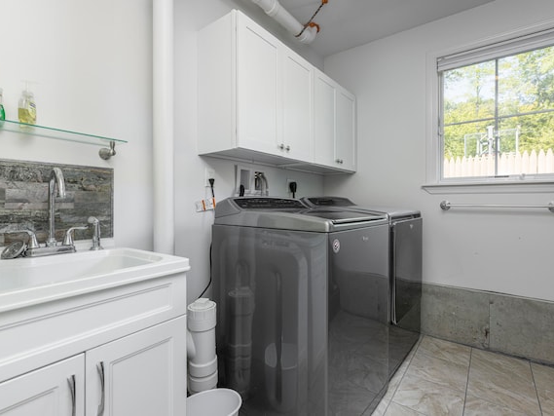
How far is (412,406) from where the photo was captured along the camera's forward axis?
5.32 ft

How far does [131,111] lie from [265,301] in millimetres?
1231

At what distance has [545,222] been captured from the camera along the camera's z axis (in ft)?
6.66

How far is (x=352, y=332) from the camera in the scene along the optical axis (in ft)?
4.54

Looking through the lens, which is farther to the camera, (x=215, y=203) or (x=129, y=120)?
(x=215, y=203)

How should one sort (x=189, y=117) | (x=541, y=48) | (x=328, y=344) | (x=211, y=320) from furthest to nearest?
(x=541, y=48) > (x=189, y=117) > (x=211, y=320) > (x=328, y=344)

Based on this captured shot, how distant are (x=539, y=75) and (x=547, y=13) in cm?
42

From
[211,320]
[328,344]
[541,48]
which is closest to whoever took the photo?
[328,344]

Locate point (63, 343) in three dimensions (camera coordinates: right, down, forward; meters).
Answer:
(-0.58, 0.37, 0.76)

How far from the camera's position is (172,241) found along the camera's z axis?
4.85 ft

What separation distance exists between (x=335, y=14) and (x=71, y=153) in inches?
88.9

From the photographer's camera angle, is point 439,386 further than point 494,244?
No

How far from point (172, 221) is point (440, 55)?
2605mm

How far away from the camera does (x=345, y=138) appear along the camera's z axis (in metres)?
2.71

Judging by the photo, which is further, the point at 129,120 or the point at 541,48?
the point at 541,48

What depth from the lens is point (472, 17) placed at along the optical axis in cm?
229

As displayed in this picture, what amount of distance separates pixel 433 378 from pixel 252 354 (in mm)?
1299

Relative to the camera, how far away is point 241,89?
1.60 metres

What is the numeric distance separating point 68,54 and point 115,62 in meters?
0.20

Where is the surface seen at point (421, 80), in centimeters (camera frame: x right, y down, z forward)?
(131, -116, 252)

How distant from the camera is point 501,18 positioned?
7.15ft

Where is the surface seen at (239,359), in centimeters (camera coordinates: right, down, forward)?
(-21, 85, 156)

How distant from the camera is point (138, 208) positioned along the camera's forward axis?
152 centimetres
